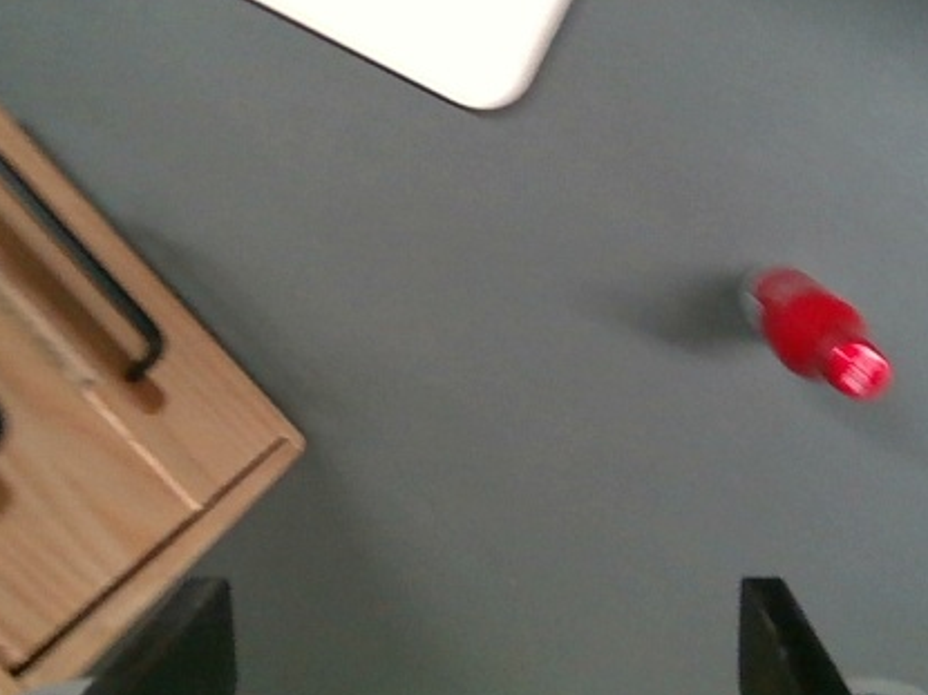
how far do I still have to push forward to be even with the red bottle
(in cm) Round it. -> That'd be 31 cm.
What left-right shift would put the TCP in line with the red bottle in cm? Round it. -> Should be 16 cm right.
